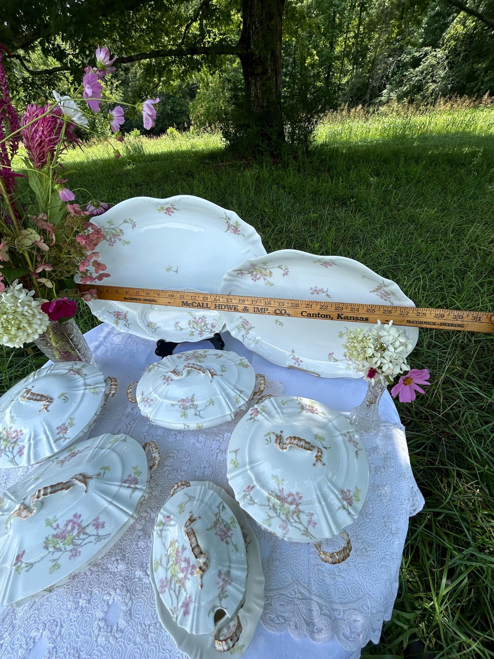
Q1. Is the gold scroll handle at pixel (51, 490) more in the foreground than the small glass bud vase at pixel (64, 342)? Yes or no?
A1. yes

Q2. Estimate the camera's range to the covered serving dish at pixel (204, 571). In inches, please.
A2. 15.6 inches

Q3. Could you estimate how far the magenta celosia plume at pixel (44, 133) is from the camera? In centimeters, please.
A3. 52.3 centimeters

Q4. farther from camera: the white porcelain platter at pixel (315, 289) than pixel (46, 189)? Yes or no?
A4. yes

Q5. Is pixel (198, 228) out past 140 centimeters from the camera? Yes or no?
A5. no

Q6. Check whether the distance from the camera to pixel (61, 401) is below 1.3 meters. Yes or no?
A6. yes

